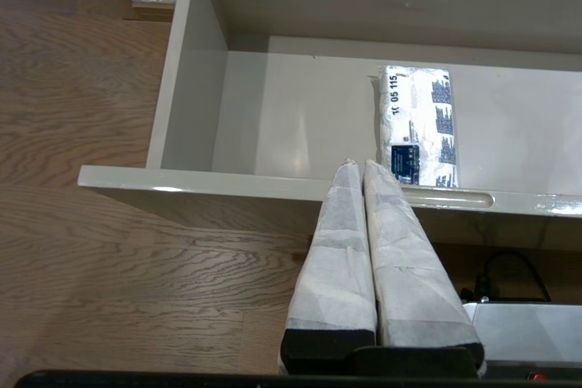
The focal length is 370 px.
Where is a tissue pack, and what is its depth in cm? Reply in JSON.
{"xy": [418, 125], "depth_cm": 49.8}
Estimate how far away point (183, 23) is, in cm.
39.4
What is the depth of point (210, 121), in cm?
49.7
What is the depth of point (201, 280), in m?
0.858
